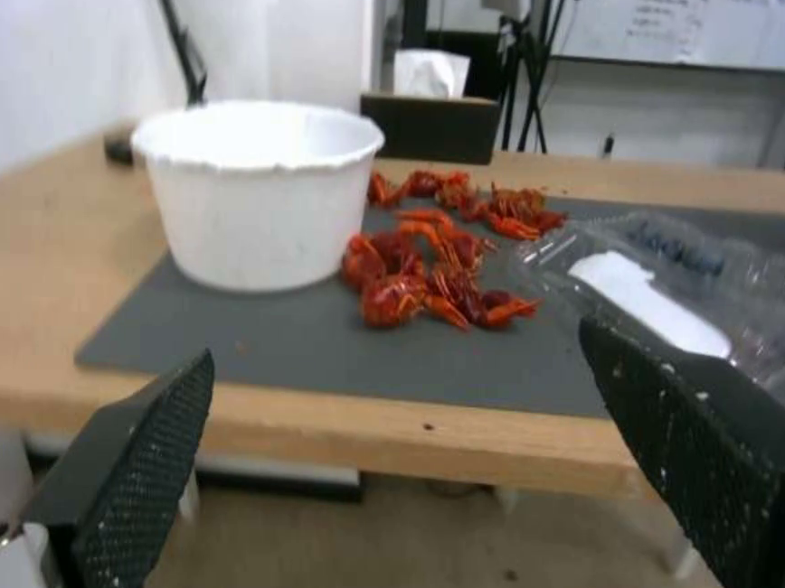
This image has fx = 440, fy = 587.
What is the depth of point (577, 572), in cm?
109.2
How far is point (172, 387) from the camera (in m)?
0.091
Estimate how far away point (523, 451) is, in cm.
26.2
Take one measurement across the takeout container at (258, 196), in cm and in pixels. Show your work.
Actual span ≈ 18.3 cm
Opposite edges: (156, 196), (364, 196)
Span in pixels = 364 − 156 = 208 px
